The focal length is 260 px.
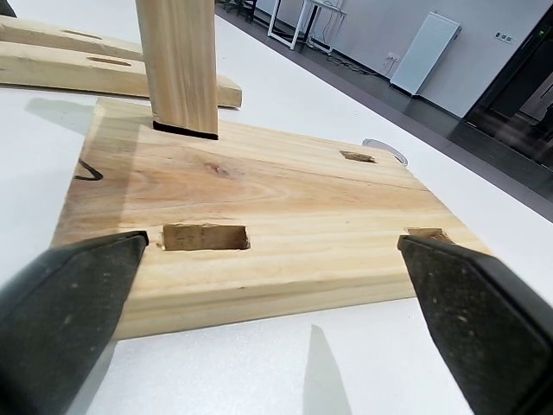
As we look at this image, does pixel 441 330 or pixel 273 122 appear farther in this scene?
pixel 273 122

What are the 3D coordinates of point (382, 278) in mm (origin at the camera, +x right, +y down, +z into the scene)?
(50, 27, 123)

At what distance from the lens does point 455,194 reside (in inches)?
11.70

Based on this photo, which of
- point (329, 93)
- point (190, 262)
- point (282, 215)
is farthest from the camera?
point (329, 93)

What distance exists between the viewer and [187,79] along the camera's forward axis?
0.14 m

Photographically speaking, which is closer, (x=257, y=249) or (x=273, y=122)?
(x=257, y=249)

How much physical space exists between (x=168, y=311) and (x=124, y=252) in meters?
0.03

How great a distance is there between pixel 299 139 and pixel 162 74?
10.3 centimetres

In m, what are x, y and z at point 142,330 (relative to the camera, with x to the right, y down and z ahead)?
(-0.046, 0.038, 0.091)

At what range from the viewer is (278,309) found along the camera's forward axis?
0.11m

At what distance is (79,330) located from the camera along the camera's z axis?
6.1 centimetres

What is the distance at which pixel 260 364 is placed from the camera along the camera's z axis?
0.10m

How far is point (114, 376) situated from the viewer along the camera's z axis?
0.262 ft

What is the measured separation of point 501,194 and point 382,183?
27.8 cm

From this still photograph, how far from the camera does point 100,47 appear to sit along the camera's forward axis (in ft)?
0.72

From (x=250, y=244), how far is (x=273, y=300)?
25 mm

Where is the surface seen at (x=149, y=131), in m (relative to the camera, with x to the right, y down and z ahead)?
(-0.071, -0.051, 0.148)

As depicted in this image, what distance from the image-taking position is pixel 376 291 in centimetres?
13.0

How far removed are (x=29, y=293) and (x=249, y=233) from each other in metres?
0.07

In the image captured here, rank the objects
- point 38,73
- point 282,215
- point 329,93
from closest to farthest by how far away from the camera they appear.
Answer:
point 282,215
point 38,73
point 329,93

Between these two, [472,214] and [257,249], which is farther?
[472,214]

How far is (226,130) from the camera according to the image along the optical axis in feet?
0.58

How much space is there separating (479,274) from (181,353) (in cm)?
9.1
